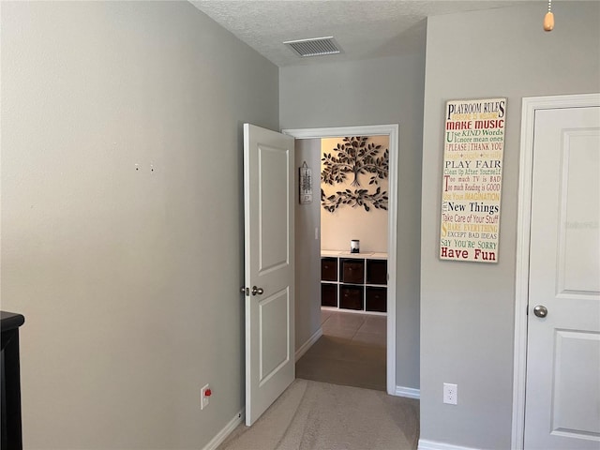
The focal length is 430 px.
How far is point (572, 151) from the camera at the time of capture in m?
2.23

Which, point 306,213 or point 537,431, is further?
point 306,213

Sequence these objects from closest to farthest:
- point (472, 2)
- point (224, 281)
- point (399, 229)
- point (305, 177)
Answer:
point (472, 2) → point (224, 281) → point (399, 229) → point (305, 177)

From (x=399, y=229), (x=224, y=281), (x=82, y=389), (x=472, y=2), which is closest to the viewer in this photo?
(x=82, y=389)

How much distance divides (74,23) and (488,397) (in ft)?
8.91

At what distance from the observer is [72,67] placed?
1579mm

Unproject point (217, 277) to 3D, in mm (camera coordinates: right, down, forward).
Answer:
(-499, 322, 2598)

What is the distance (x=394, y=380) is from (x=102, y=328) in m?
2.36

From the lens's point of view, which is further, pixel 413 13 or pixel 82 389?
pixel 413 13

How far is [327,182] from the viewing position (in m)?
6.06

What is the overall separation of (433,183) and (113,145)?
1703 mm

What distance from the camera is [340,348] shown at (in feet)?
14.4

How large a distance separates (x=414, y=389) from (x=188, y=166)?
2393 millimetres

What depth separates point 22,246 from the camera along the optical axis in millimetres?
1397

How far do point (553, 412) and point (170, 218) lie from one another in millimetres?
2305

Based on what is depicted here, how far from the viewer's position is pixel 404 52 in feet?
10.2

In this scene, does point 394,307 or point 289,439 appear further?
point 394,307

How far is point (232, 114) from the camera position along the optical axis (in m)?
2.73

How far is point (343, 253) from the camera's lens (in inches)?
228

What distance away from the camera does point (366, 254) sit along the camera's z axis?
18.9ft

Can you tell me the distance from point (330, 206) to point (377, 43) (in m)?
3.32

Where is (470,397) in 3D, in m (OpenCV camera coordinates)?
(0.99, 1.00, 2.47)

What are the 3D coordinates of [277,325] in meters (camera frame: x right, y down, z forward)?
(-0.17, 0.75, 3.19)
